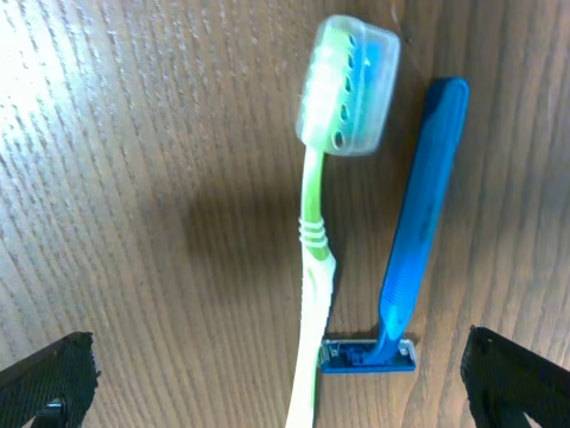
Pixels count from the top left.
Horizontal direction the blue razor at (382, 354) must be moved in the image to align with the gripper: left.
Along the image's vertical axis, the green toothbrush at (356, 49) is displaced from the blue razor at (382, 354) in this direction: up.
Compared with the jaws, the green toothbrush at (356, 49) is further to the right in the image.
